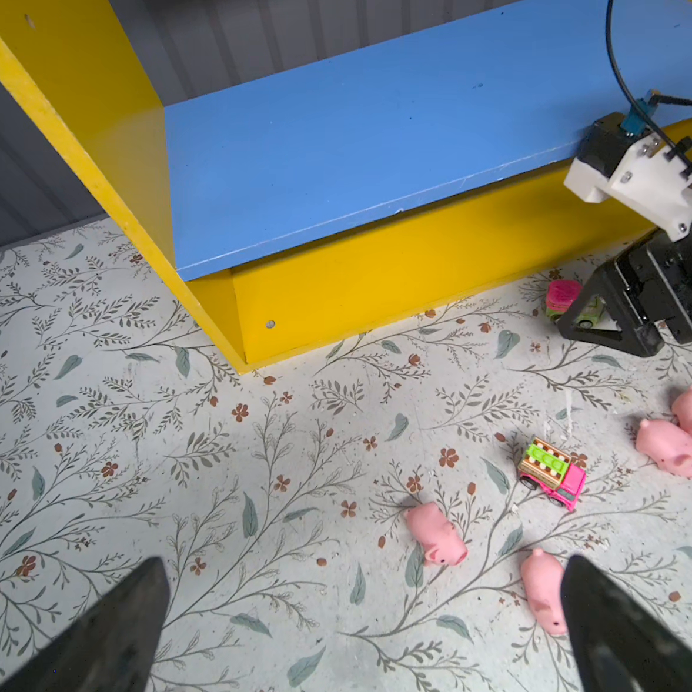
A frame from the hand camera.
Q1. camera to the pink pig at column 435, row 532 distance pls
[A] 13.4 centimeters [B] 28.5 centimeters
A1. B

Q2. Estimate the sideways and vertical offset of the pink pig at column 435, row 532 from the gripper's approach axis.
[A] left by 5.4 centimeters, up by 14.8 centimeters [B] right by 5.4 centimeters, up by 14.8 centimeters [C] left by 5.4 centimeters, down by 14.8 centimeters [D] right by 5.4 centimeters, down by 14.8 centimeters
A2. D

